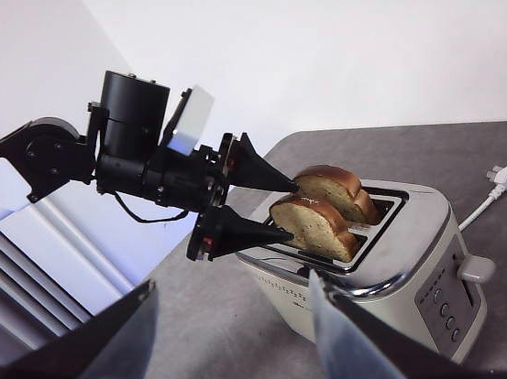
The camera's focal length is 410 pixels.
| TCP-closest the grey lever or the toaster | The toaster |
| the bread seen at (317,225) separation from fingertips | 32 cm |
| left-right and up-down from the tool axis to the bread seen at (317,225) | 9 cm to the right, 10 cm down |
